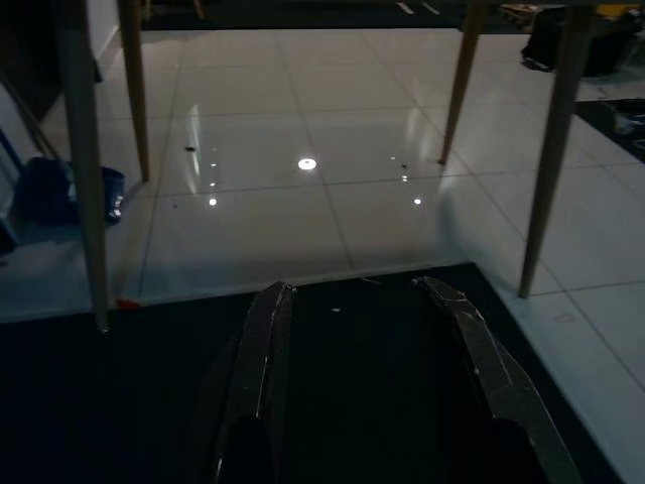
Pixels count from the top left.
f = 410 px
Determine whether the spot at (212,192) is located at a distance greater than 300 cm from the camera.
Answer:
No.
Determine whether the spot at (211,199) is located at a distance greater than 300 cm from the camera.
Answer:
No.
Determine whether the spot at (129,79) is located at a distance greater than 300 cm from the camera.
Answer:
No.
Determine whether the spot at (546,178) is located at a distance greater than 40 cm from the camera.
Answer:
Yes.
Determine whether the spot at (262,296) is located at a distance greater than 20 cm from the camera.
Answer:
No.
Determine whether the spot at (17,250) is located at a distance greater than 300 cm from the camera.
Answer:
No.
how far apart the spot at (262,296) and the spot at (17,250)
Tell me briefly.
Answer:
The distance from the spot at (262,296) to the spot at (17,250) is 136.4 cm.
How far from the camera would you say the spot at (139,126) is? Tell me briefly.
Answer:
The range from the camera to the spot at (139,126) is 122.2 cm.
